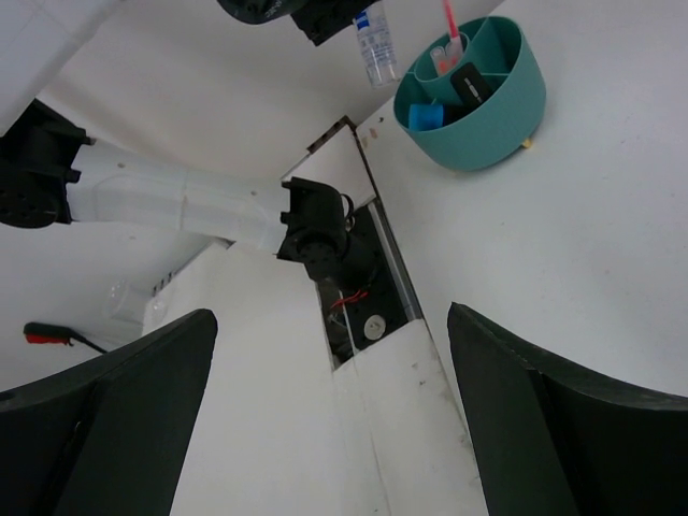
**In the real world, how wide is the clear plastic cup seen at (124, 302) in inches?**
About 3.0 in

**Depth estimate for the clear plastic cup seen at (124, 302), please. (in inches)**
About 32.1 in

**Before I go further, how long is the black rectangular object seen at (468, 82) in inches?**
About 1.5 in

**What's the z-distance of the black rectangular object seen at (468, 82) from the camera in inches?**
About 15.0 in

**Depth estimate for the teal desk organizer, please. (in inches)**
About 18.2 in

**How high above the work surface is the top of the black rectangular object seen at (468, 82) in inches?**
About 5.1 in

